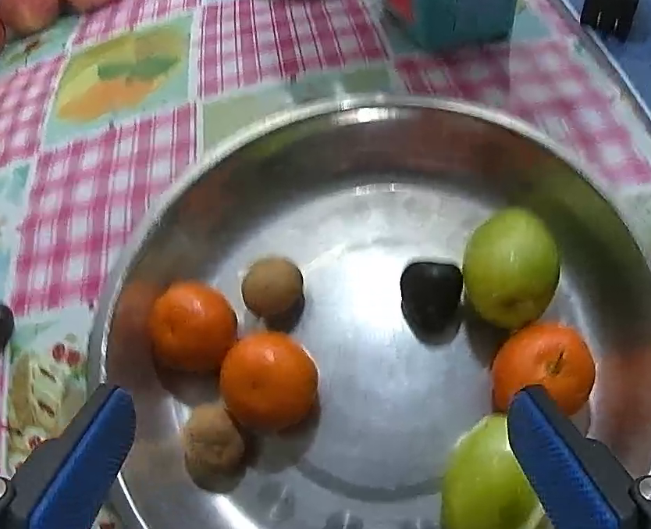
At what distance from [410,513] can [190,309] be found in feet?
0.374

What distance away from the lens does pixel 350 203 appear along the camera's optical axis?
0.224 metres

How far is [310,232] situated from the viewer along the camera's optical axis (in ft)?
0.722

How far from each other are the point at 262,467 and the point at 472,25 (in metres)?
0.261

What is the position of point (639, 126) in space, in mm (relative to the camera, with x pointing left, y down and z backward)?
(-181, -78, -224)

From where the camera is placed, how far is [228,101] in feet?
0.883

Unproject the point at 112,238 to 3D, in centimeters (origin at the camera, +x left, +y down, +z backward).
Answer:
(11.3, -1.3, -23.6)

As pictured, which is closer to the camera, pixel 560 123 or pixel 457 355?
pixel 457 355

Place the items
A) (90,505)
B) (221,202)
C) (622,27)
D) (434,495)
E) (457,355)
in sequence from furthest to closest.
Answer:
(622,27) > (221,202) > (457,355) > (434,495) > (90,505)

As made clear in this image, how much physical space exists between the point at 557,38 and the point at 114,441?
323mm

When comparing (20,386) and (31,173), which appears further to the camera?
(31,173)

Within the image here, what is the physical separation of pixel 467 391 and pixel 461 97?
0.525ft

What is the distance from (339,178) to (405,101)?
4.8 cm

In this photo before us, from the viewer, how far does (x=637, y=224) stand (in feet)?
0.541

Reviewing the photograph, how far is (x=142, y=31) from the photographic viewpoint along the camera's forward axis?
324mm

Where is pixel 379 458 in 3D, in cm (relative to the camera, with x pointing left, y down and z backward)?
(-2.1, 7.4, -17.2)

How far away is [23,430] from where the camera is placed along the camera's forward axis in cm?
19.4

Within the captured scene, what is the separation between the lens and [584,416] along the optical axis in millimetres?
163

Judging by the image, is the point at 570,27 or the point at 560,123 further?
the point at 570,27

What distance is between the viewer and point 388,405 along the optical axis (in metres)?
0.181

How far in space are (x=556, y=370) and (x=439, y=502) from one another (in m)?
0.065

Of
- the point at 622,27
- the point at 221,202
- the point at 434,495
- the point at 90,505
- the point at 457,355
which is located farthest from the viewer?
the point at 622,27

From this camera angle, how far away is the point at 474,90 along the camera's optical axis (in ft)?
0.819
